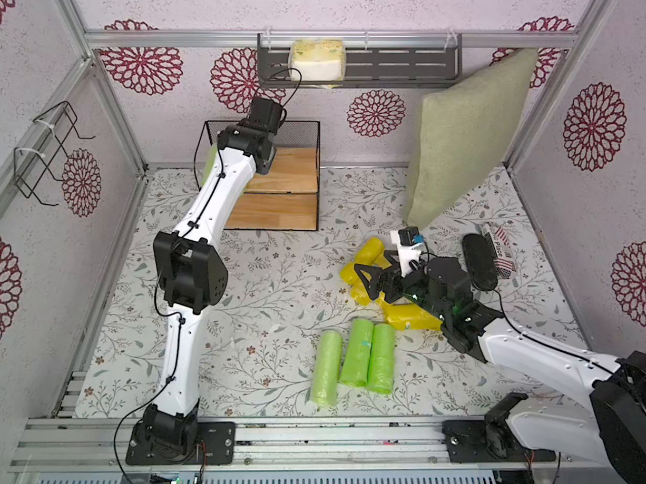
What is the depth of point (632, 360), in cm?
45.9
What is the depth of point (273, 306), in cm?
93.6
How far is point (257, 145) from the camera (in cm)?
67.8
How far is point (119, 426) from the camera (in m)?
0.69
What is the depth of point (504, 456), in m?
0.68
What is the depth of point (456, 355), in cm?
86.5
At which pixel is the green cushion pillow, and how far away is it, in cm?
(467, 125), 85.9 cm
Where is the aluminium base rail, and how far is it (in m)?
(260, 443), 0.767 m
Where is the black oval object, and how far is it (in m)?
(482, 245), 1.033 m
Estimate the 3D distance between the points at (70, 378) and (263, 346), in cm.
42.7
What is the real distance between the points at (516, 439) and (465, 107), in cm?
62.6
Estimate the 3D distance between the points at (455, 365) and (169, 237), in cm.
66.4
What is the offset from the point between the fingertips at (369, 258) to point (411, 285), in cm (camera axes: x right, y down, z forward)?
6.3, 3.5, -10.6
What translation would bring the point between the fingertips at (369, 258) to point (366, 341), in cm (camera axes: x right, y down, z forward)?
-0.5, 18.0, 0.6
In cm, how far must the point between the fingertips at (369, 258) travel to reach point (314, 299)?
20.0
